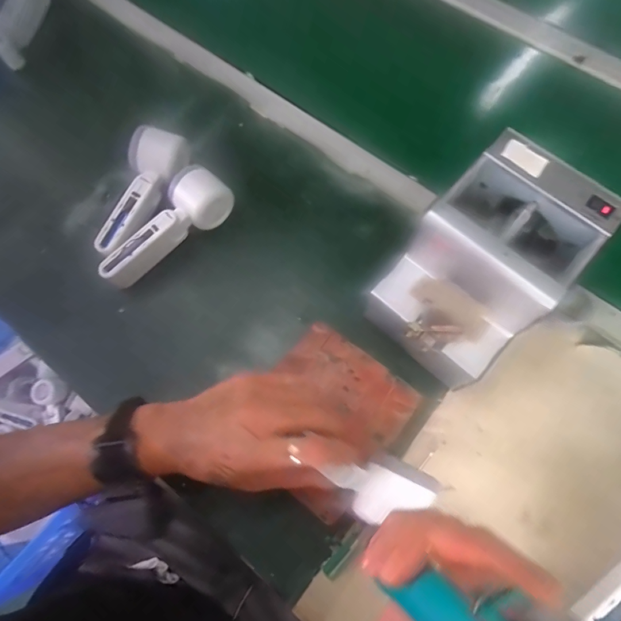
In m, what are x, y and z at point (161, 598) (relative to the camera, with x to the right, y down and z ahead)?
(-0.171, 0.330, 0.471)

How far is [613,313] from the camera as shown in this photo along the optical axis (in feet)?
1.407

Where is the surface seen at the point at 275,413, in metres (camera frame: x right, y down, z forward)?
(-0.025, 0.075, 0.298)

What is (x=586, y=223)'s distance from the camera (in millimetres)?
328

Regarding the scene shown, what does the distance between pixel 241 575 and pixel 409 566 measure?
37.0 cm

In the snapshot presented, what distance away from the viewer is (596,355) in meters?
0.426

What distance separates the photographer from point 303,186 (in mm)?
502

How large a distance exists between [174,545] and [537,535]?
40.1 cm

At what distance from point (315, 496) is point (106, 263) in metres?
0.314

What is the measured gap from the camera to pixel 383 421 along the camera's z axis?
37.8cm

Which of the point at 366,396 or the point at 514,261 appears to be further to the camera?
the point at 366,396

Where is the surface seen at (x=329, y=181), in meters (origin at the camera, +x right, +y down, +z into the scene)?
(0.023, -0.157, 0.500)

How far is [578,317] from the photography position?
0.433 m

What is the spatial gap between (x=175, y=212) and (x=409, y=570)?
38.9 cm

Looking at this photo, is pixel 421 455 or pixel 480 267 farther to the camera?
pixel 421 455

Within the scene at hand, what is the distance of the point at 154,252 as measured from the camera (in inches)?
17.54

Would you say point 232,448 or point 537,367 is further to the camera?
point 537,367

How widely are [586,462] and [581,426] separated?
0.111 feet

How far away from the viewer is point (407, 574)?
195 millimetres

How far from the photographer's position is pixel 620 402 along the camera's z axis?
16.28 inches

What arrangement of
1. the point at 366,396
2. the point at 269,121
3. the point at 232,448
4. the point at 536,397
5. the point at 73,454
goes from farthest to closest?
the point at 269,121, the point at 536,397, the point at 366,396, the point at 73,454, the point at 232,448

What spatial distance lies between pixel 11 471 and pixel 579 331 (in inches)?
21.21

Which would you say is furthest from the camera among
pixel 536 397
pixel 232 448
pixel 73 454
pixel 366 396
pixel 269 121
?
pixel 269 121
